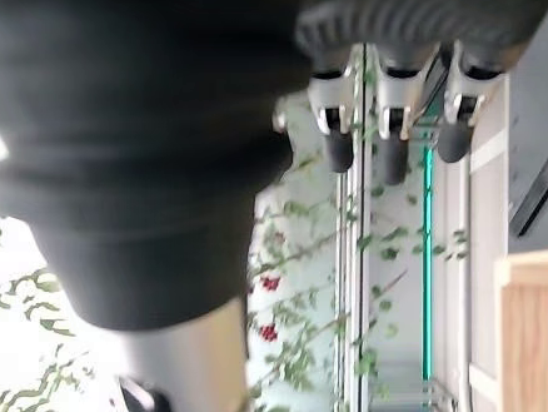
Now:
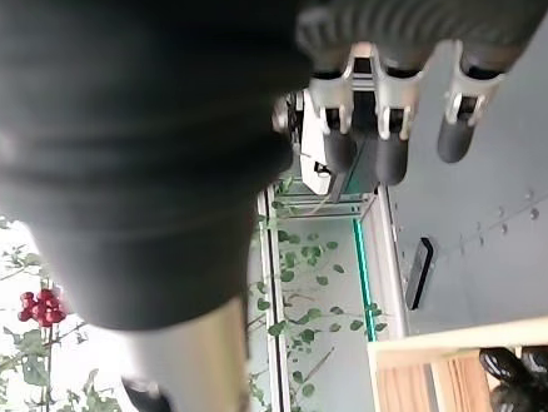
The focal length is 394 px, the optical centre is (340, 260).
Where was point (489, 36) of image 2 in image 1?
on the gripper
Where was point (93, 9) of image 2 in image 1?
on the gripper
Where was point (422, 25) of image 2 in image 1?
on the gripper
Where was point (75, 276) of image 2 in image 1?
on the gripper
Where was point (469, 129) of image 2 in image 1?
on the gripper
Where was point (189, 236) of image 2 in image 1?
on the gripper
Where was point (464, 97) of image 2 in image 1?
on the gripper
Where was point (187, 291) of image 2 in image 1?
on the gripper
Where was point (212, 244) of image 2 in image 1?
on the gripper
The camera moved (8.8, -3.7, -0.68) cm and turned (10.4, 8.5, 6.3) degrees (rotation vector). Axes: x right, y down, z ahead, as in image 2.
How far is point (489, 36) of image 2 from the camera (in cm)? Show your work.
Match in image 1: it moves with the camera, so can't triangulate
Depth by eye ~ 8.0 cm
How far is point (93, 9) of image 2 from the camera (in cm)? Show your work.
Match in image 1: it moves with the camera, so can't triangulate
Depth by eye ~ 4.3 cm
